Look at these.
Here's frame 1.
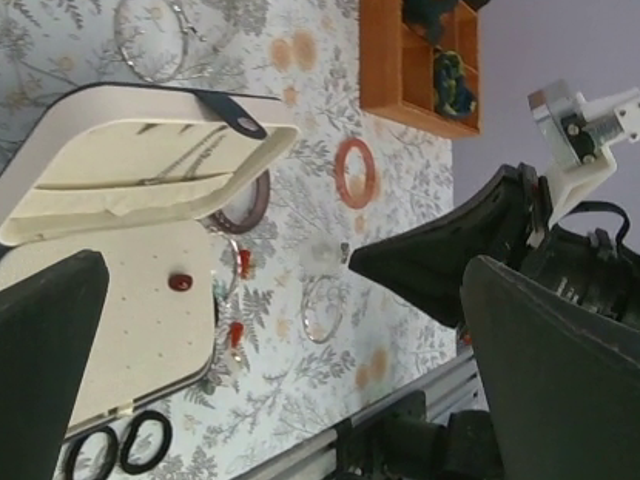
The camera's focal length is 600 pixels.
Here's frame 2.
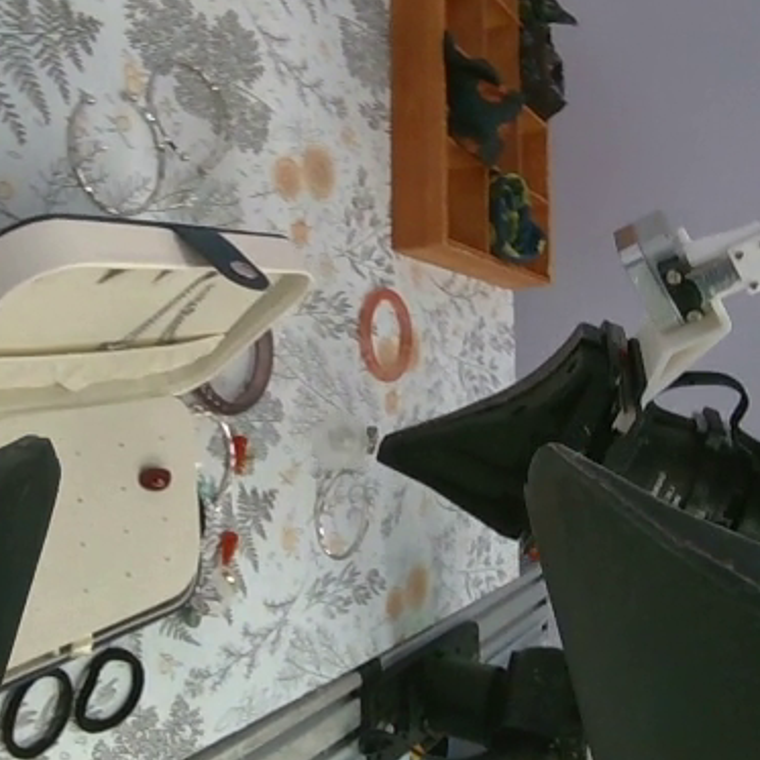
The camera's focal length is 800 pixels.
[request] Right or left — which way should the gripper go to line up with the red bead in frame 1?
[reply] left
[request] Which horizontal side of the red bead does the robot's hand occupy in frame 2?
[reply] right
